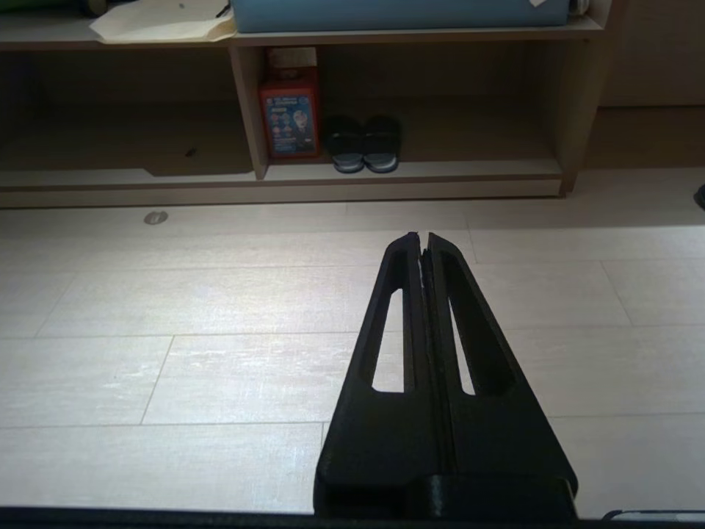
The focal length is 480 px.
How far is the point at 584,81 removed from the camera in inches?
42.36

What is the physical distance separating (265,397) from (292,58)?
0.89m

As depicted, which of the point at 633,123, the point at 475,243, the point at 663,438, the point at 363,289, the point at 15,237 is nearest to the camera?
the point at 663,438

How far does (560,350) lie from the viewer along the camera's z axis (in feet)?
2.96

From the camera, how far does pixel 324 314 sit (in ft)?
3.30

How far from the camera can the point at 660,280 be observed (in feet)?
3.35

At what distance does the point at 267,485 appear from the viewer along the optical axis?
74.9 centimetres

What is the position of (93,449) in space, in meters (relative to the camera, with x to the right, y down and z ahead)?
(-0.430, 0.308, 0.812)

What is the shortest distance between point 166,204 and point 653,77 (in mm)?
1598

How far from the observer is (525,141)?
1.34m

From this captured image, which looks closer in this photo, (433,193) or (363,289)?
(363,289)

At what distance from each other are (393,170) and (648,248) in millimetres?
655

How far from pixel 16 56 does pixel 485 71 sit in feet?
4.73

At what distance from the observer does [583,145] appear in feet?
3.79

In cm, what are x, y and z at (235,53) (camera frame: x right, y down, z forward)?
(-24.9, -45.4, 104.2)

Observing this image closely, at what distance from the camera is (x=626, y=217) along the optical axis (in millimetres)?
1189

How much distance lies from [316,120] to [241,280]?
0.48 metres

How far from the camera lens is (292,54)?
50.48 inches

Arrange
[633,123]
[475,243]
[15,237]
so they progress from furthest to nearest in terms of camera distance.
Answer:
1. [633,123]
2. [15,237]
3. [475,243]

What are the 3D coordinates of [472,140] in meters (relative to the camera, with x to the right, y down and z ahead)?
(0.347, -0.357, 1.358)

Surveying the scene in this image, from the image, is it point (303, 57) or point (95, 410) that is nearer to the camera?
point (95, 410)

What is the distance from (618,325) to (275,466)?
71.4 centimetres

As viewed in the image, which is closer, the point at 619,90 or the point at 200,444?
the point at 200,444
